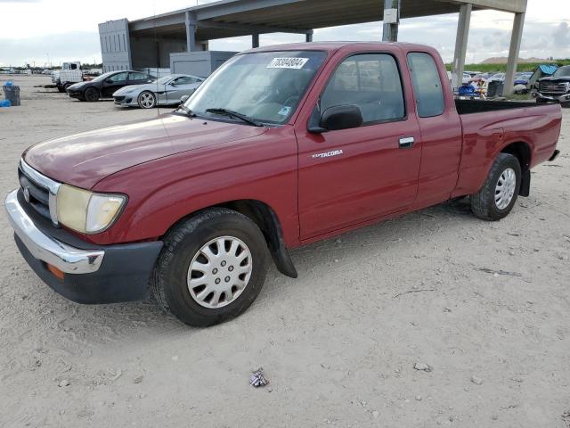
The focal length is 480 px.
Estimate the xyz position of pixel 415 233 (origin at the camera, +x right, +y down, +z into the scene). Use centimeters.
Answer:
(135, 20, 495)

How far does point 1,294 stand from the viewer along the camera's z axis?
3.59 m

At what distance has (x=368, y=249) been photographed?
14.8 ft

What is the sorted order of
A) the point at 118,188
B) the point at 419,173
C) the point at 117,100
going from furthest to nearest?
the point at 117,100, the point at 419,173, the point at 118,188

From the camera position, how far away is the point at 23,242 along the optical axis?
3078mm

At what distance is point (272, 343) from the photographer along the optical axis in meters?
3.02

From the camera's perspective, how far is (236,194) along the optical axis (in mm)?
3045

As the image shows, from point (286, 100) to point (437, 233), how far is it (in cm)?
239

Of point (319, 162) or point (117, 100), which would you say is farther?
point (117, 100)

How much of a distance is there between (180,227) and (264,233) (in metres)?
0.76

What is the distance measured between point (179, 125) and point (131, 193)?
112 cm

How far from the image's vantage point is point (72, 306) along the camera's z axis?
11.3ft

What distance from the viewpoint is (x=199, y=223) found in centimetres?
292

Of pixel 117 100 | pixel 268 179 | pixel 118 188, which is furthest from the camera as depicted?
pixel 117 100

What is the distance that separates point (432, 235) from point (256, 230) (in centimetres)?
239

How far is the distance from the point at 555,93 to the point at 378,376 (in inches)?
910

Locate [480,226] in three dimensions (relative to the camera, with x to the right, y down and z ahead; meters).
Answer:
(2.11, 0.13, 5.18)

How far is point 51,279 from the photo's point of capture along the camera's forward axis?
9.54 feet

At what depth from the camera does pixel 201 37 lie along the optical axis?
44.4m

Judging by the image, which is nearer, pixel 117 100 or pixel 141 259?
pixel 141 259

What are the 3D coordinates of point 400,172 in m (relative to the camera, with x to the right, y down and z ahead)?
(0.96, -0.35, 4.00)

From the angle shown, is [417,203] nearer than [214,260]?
No

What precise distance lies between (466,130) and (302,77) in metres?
1.87
